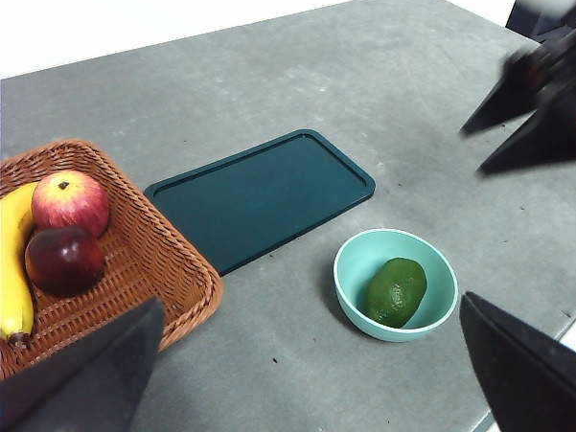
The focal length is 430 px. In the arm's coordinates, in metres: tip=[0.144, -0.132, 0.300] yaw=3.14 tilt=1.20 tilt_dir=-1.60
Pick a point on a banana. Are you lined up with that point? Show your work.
Banana: pixel (11, 270)
Spot straight below the gripper: below the picture
Error right in the picture ≈ -0.256 m
Error up in the picture ≈ 0.178 m
Picture right, in the arm's axes = (cos(yaw), sin(yaw)) = (cos(3.14), sin(3.14)) = (-1.000, 0.002)
Picture up, in the arm's axes = (-sin(yaw), cos(yaw)) = (-0.002, -1.000)
Move = error right * picture right + error up * picture up = -0.256 * (-1.000, 0.002) + 0.178 * (-0.002, -1.000) = (0.256, -0.179) m
New position = tip + move = (0.144, -0.132) + (0.256, -0.179) = (0.400, -0.311) m
Length of the move = sqrt(0.256^2 + (-0.179)^2) = 0.312 m
Lined up (within 0.02 m)? 0.312 >= 0.02, so no
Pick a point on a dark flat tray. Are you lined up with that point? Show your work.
Dark flat tray: pixel (260, 197)
Spot straight below the gripper: below the picture
Error right in the picture ≈ -0.052 m
Error up in the picture ≈ 0.337 m
Picture right, in the arm's axes = (cos(yaw), sin(yaw)) = (cos(3.14), sin(3.14)) = (-1.000, 0.002)
Picture up, in the arm's axes = (-sin(yaw), cos(yaw)) = (-0.002, -1.000)
Move = error right * picture right + error up * picture up = -0.052 * (-1.000, 0.002) + 0.337 * (-0.002, -1.000) = (0.051, -0.337) m
New position = tip + move = (0.144, -0.132) + (0.051, -0.337) = (0.195, -0.469) m
Length of the move = sqrt(0.051^2 + (-0.337)^2) = 0.341 m
Lined up (within 0.02 m)? 0.341 >= 0.02, so no
